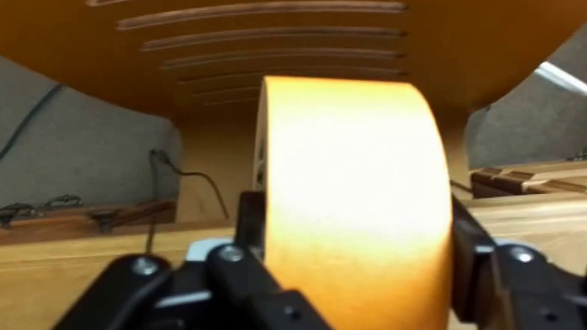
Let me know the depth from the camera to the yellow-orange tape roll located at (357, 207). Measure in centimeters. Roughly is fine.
The depth is 15 cm.

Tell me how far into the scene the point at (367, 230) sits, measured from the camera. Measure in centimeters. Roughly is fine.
Roughly 15 cm from the viewpoint.

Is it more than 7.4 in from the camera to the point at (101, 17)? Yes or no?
yes

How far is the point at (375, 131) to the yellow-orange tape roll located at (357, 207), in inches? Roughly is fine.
1 in or so.

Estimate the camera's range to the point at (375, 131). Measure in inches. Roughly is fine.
That's 6 in.

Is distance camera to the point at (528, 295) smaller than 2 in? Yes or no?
no

